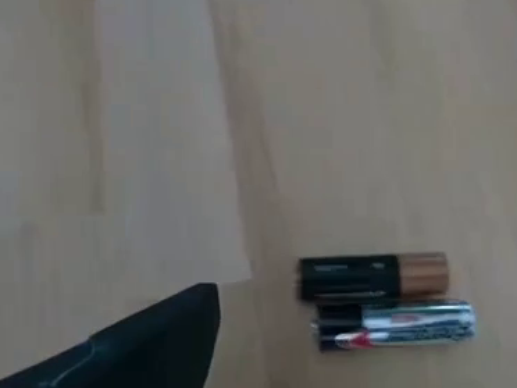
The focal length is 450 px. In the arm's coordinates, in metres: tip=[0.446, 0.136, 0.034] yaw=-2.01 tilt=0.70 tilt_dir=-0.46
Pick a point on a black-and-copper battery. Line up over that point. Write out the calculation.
Black-and-copper battery: at (373, 276)
Where the gripper would land: (361, 318)
Error right in the image ≈ 0.004 m
Error up in the image ≈ 0.013 m
Image right, in the arm's axes = (cos(yaw), sin(yaw)) = (cos(-2.01), sin(-2.01)) = (-0.425, -0.905)
Image up, in the arm's axes = (-sin(yaw), cos(yaw)) = (0.905, -0.425)
Move = error right · image right + error up · image up = 0.004 · (-0.425, -0.905) + 0.013 · (0.905, -0.425) = (0.010, -0.009) m
Goal = tip + move = (0.446, 0.136) + (0.010, -0.009) = (0.456, 0.127) m
Distance to move = √(0.010² + (-0.009)²) = 0.013 m
Lined up before the move (within 0.02 m)? 0.013 < 0.02, so yes
